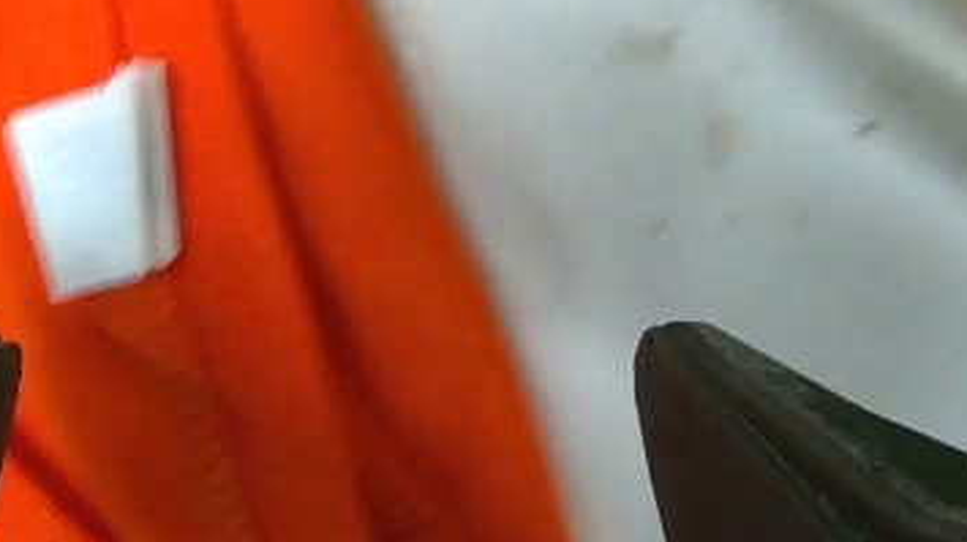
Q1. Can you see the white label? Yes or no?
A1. yes

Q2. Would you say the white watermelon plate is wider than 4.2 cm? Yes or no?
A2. not visible

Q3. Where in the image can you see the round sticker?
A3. not found

